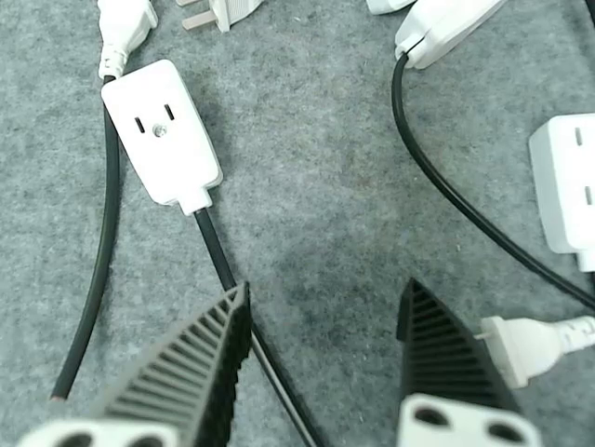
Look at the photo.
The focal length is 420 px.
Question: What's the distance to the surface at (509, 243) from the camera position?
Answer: Estimated at 6.3in.

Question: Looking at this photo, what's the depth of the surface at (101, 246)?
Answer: I'd say 6.6in.

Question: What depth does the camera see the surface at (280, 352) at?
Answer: Around 6.2in.

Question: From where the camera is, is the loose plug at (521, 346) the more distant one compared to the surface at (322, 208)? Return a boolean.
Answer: False

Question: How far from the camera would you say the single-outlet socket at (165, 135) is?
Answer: Maybe 6.2in.

